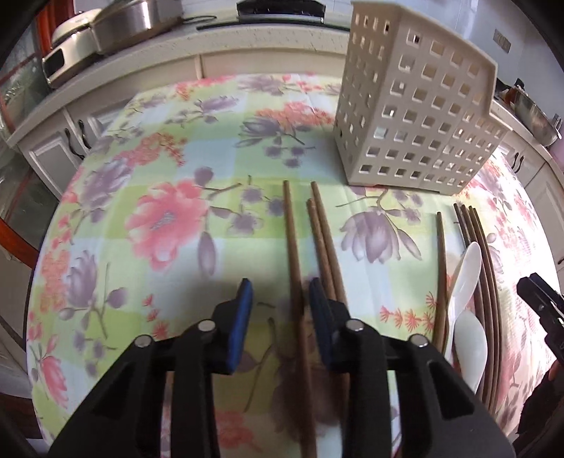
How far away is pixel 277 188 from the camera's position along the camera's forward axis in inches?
6.82

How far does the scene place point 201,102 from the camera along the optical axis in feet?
0.832

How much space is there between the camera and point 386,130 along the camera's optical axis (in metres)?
0.125

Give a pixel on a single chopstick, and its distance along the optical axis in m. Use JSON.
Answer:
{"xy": [440, 267], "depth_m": 0.142}

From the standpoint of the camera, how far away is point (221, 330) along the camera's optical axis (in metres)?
0.077

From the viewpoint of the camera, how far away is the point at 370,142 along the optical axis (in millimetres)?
134

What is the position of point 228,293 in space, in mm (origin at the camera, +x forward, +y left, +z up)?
(130, 33, -39)

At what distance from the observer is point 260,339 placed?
117 mm

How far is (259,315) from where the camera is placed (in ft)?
0.407

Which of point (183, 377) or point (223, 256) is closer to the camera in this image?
point (183, 377)

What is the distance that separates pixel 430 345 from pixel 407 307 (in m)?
0.074

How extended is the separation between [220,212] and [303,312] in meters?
0.093

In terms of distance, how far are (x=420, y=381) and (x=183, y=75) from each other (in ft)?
1.551

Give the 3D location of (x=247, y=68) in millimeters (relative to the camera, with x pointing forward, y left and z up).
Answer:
(299, 58, 286)

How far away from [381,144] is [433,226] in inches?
3.60

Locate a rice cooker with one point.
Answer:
[72,51]

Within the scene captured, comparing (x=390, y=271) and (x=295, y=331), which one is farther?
(x=390, y=271)

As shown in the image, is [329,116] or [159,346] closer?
[159,346]

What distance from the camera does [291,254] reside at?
5.65 inches

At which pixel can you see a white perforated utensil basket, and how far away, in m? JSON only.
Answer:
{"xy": [419, 116], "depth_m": 0.109}
